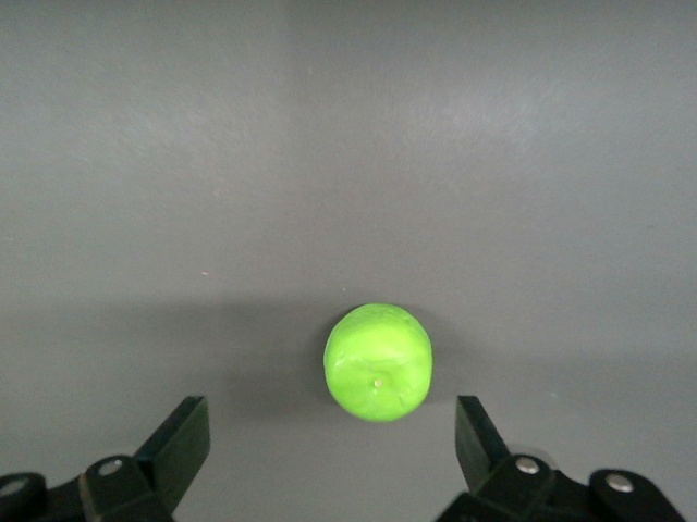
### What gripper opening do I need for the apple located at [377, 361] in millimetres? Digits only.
72

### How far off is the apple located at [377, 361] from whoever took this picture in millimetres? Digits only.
263

